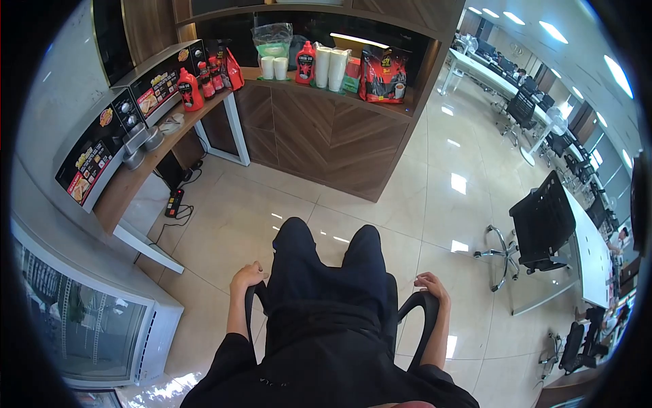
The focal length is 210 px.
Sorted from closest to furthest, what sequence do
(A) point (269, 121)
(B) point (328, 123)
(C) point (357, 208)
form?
(B) point (328, 123) < (A) point (269, 121) < (C) point (357, 208)

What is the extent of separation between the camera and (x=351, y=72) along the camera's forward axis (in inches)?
34.13

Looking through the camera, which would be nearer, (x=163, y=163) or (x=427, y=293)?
(x=427, y=293)

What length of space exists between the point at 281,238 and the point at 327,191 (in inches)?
31.46

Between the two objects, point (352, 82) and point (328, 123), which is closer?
point (352, 82)

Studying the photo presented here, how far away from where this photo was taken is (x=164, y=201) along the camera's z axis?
4.200 ft

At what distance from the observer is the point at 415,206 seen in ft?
4.97

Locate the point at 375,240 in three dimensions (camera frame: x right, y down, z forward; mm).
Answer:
(173, 146, 779)

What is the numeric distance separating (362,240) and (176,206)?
1.40 m

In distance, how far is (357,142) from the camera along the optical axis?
1.11 m

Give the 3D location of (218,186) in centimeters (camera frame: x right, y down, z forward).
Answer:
(-85.8, -12.8, 144.0)

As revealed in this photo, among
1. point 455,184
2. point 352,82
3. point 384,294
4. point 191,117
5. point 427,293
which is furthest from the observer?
point 455,184

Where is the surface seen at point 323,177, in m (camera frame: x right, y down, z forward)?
(-0.044, -0.175, 1.448)

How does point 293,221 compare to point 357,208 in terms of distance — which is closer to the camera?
point 293,221

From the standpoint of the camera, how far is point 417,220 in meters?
1.46

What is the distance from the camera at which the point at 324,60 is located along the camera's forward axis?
0.77 metres

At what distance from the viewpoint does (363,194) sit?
144.8cm

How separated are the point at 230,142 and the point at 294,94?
1243 mm

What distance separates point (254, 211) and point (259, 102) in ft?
2.34

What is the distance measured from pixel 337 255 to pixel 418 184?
93.4cm

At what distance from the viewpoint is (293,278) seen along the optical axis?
23.64 inches

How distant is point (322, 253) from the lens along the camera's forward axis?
1.20m

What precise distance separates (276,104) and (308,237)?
780 mm
